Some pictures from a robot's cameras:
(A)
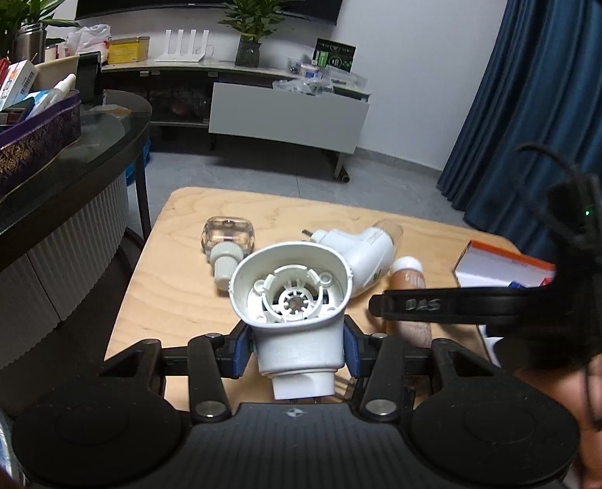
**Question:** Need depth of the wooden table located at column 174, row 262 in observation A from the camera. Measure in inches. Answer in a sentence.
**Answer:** The distance between the lens and the wooden table located at column 174, row 262 in observation A is 9.3 inches.

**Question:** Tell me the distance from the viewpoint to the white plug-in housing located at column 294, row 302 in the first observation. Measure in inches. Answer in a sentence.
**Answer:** Seen from the camera, the white plug-in housing located at column 294, row 302 in the first observation lies at a depth of 5.0 inches.

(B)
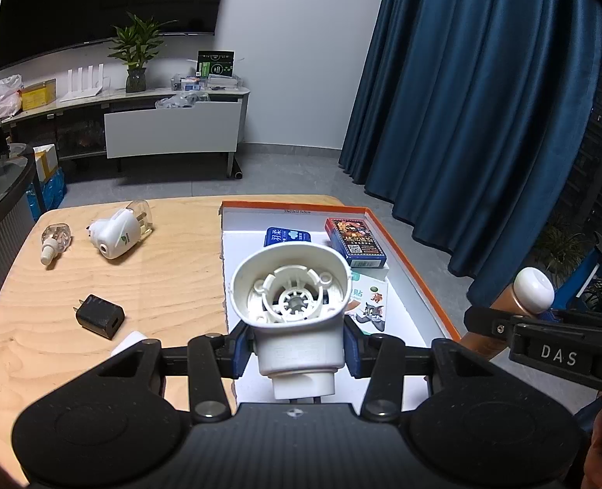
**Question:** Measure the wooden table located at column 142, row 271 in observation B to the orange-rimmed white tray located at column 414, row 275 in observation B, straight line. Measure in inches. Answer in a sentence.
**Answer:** Measured point to point, the wooden table located at column 142, row 271 in observation B and the orange-rimmed white tray located at column 414, row 275 in observation B are 13.2 inches apart.

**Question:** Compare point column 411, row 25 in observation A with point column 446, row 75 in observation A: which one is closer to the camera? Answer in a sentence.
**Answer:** Between point column 411, row 25 in observation A and point column 446, row 75 in observation A, the one that comes first in depth is point column 411, row 25 in observation A.

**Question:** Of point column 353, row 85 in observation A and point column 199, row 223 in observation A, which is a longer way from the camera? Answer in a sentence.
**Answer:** Given point column 353, row 85 in observation A and point column 199, row 223 in observation A, the farther one from the lens is point column 353, row 85 in observation A.

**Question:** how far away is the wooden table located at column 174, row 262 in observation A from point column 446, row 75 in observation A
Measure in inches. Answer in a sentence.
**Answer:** The real-world distance between point column 446, row 75 in observation A and the wooden table located at column 174, row 262 in observation A is approximately 67.6 inches.

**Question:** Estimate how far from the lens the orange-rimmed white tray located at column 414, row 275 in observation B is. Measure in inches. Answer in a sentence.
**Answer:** Measured from the camera, the orange-rimmed white tray located at column 414, row 275 in observation B is 13.4 inches away.

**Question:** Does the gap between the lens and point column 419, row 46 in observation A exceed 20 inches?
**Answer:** yes

